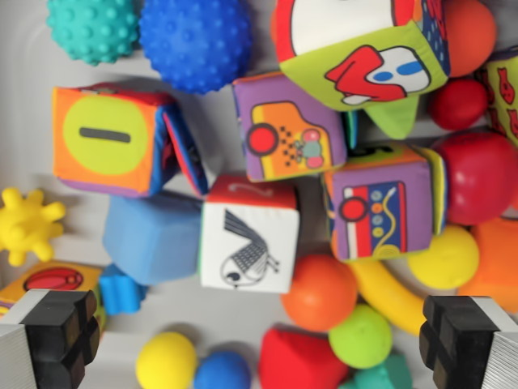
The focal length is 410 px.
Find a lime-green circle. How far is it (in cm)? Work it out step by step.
Position in the image: (109, 138)
Edges: (64, 132), (147, 137)
Span in pixels = sqrt((147 - 64)**2 + (137 - 132)**2) = 83 px
Actual span ~ 6.4 cm
Depth = focal length * actual span / span in pixels = 410 * 6.4 / 83 = 31.6 cm
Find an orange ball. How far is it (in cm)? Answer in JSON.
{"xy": [321, 292], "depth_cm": 37.1}
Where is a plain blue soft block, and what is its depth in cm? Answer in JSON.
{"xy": [154, 237], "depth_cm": 37.1}
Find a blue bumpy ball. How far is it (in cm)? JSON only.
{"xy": [197, 40], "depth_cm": 29.2}
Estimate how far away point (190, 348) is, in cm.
43.4
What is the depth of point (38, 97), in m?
0.386
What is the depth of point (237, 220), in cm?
33.4
